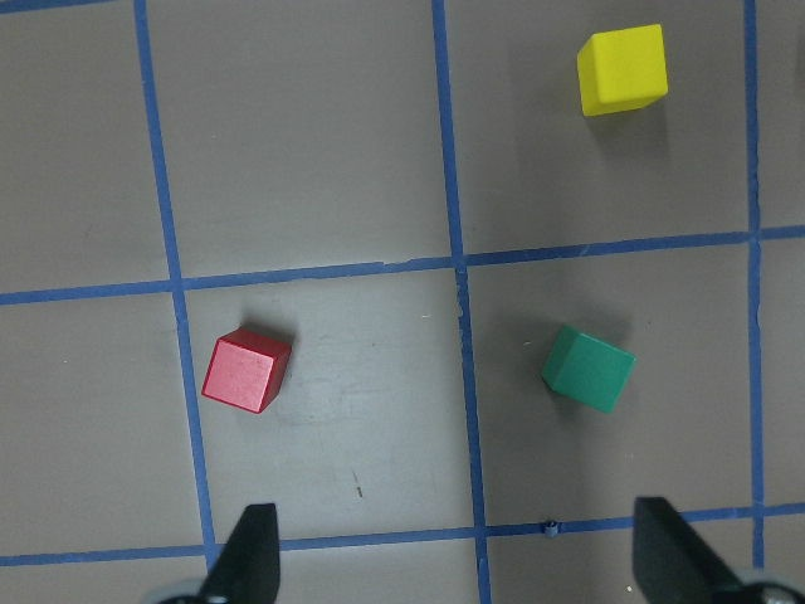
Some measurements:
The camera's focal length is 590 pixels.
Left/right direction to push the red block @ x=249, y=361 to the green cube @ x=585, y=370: right.
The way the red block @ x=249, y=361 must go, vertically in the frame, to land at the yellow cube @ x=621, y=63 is up.
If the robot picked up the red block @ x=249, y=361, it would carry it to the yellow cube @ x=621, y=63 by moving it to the right in the frame.
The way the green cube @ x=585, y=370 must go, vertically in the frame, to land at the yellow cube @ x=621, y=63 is up.
